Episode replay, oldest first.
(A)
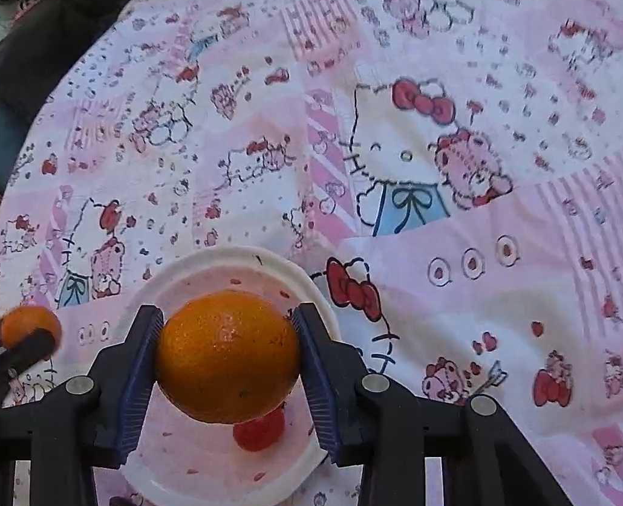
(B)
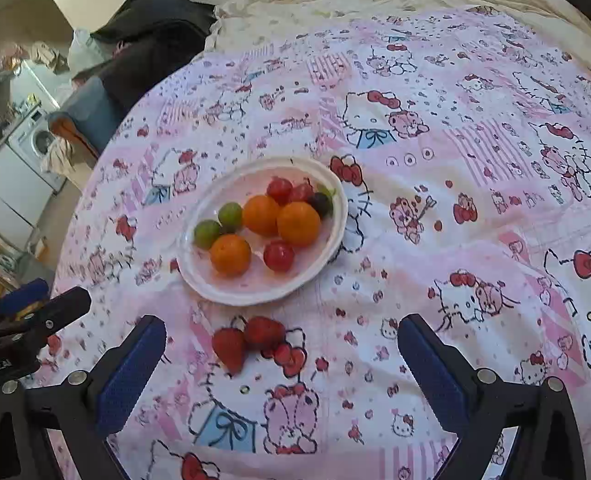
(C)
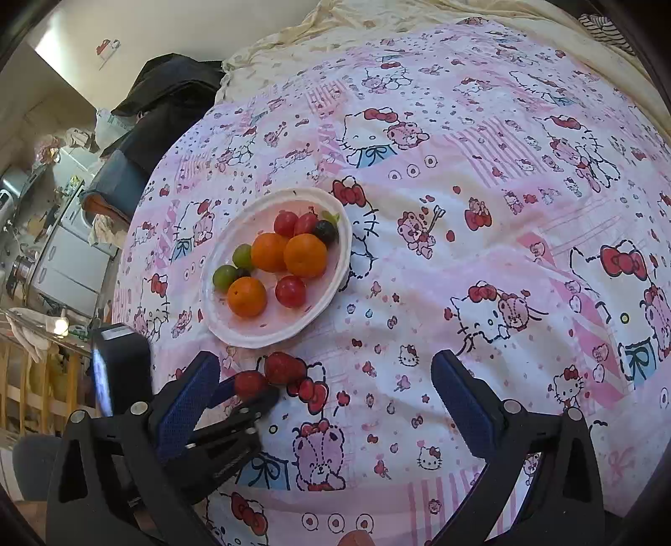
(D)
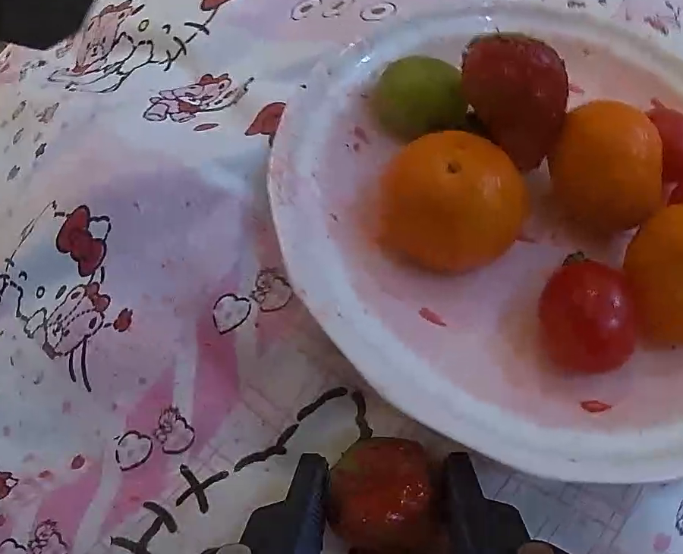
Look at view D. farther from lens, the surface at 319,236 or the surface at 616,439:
The surface at 319,236
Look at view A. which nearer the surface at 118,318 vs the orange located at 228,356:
The orange located at 228,356
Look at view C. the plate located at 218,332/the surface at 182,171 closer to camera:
The plate located at 218,332
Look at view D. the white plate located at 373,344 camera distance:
0.114 meters
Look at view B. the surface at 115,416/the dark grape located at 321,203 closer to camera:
The surface at 115,416
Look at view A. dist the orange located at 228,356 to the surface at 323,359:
0.024 meters
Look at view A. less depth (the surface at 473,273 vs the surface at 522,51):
The surface at 473,273
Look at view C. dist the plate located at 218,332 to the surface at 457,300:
0.231 meters
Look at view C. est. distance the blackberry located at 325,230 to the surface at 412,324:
0.128 meters
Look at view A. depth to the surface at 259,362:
0.093 meters
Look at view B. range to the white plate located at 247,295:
0.260 meters
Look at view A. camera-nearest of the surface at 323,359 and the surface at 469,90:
The surface at 323,359
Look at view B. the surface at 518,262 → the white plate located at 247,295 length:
0.255 meters
